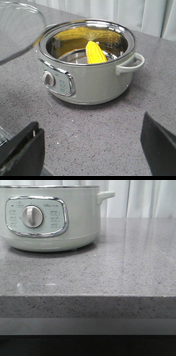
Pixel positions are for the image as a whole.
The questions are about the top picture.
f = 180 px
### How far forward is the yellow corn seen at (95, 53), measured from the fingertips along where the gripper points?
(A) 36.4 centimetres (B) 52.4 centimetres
(A)

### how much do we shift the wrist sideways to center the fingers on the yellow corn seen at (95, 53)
1.4 centimetres to the right.

